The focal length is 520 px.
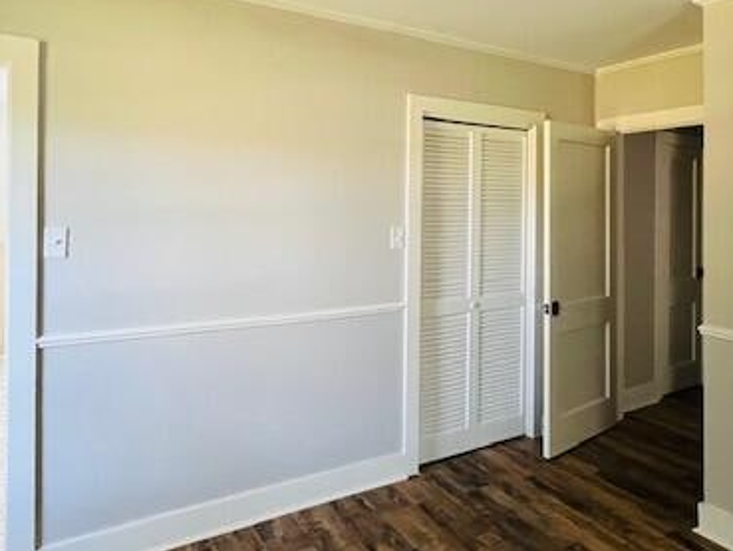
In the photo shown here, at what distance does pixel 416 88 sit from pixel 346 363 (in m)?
1.49

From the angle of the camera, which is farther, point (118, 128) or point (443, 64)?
point (443, 64)

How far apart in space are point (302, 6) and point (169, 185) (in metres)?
1.05

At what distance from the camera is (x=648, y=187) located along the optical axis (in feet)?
13.0

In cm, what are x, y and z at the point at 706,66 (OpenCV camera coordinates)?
(153, -96, 230)

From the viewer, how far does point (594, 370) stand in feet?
11.5

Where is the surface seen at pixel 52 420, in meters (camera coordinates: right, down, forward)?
(-1.21, 0.54, 2.05)

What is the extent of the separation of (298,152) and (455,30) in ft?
3.68

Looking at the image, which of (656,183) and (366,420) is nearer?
(366,420)

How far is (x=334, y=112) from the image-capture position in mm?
2475

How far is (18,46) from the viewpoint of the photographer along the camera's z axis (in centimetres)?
175

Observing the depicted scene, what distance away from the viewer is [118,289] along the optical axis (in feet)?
6.84

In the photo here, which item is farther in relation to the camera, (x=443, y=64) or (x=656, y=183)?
(x=656, y=183)

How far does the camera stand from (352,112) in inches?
99.5

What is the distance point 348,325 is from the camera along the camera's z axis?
2.68 m

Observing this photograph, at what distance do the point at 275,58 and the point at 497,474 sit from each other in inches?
98.1

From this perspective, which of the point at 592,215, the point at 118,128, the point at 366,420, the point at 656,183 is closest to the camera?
the point at 118,128

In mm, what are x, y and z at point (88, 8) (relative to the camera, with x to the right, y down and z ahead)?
(-1098, -1049, 1864)

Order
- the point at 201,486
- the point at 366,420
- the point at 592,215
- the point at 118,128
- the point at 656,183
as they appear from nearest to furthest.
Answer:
the point at 118,128 → the point at 201,486 → the point at 366,420 → the point at 592,215 → the point at 656,183

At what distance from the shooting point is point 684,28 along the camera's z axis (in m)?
2.61

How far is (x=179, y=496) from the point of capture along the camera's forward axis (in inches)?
92.3

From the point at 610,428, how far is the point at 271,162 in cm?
287

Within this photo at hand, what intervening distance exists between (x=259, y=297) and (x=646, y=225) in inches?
120
